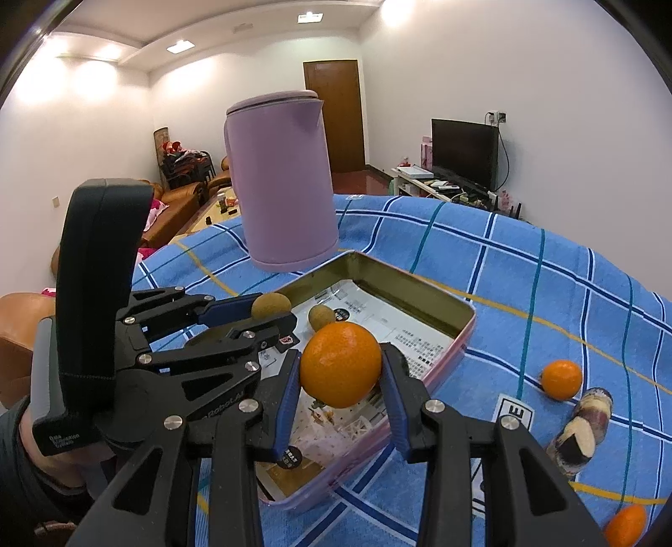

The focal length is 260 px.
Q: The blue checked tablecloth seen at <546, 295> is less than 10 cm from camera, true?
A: Nope
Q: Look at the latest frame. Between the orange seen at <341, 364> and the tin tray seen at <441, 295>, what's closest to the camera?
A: orange
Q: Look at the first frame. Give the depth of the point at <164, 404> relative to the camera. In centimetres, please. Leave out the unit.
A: 7.8
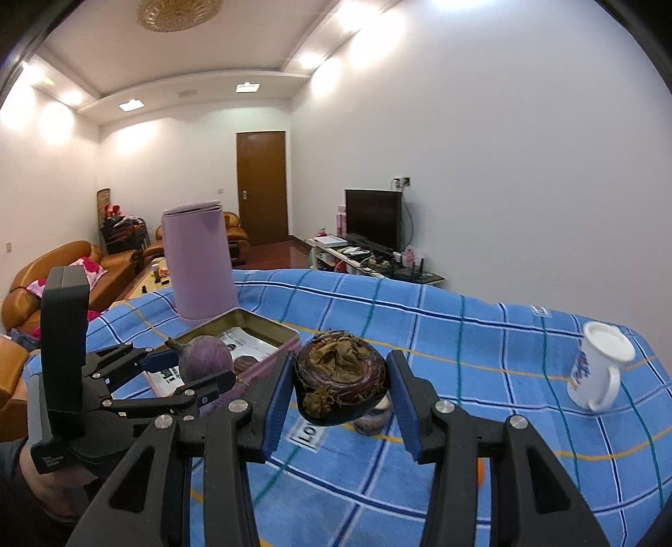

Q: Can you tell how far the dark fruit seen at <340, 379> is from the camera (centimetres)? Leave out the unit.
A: 10.1
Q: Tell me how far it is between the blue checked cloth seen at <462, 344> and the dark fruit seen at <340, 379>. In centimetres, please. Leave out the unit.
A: 33.1
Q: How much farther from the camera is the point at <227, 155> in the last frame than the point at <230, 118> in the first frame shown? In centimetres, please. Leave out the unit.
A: 339.0
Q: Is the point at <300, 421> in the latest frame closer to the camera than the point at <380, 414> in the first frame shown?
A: Nope
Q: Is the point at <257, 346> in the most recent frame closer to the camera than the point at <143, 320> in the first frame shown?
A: Nope
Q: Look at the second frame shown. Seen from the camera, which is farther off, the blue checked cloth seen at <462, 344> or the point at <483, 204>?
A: point at <483, 204>
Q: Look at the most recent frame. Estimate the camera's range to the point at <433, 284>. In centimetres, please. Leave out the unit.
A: 168.5
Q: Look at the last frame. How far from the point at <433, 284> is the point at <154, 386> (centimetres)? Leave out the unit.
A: 169.4
